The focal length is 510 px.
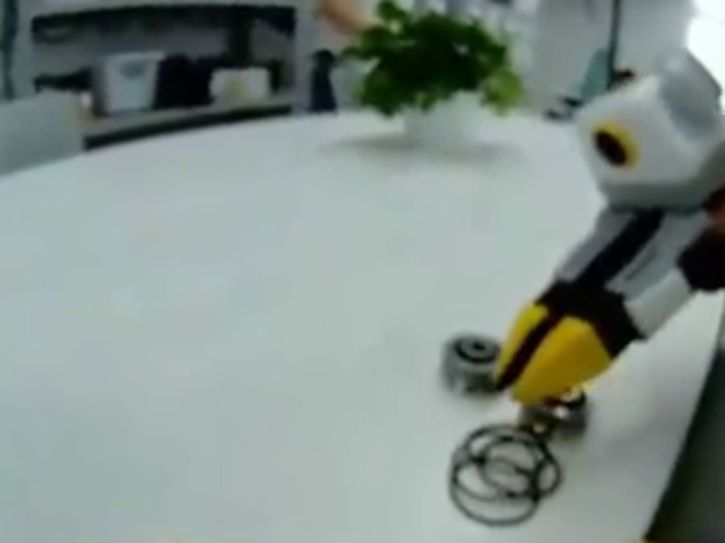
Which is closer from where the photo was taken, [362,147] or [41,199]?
[41,199]

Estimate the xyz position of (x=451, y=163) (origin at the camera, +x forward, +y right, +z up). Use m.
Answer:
(0.888, 0.156, 0.194)

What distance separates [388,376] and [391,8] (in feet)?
2.746

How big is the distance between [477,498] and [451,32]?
859 millimetres

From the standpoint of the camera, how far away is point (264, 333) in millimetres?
349

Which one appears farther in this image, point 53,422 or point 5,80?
point 5,80

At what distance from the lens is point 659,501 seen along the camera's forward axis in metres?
0.207

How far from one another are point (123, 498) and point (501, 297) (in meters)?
0.319

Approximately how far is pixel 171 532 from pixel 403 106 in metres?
0.897

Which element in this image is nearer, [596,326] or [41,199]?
[596,326]

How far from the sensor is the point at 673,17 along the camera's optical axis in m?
3.835

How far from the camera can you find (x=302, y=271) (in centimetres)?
44.4

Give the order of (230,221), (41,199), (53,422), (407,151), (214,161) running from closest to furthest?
1. (53,422)
2. (230,221)
3. (41,199)
4. (214,161)
5. (407,151)

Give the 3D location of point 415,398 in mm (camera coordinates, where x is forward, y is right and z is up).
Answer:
(288, 30, -73)

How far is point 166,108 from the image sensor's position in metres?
2.200

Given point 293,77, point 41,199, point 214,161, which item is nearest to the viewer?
point 41,199

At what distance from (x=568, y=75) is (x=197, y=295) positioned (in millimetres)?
5062

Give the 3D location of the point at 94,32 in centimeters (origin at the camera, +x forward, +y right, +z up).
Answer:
(216.6, -139.2, 126.1)

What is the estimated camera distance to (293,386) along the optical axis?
0.969 feet

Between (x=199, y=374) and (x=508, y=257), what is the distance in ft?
1.053

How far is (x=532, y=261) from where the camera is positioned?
48.4 cm

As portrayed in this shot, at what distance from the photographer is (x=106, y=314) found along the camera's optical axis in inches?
14.43

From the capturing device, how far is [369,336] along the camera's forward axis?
35.0 cm
